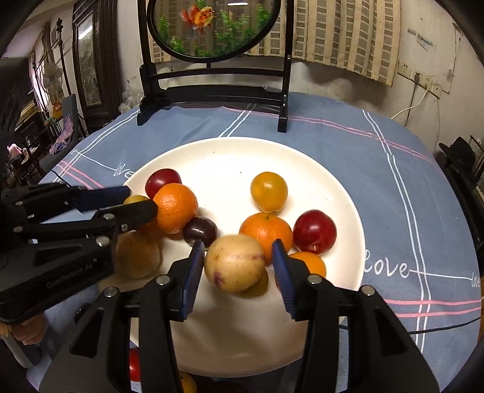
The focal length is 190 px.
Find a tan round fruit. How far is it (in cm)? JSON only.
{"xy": [234, 259], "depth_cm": 9.9}
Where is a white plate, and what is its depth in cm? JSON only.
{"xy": [230, 336], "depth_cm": 11.4}
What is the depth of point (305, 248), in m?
0.14
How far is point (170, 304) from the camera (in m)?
0.06
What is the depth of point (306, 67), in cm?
74.0
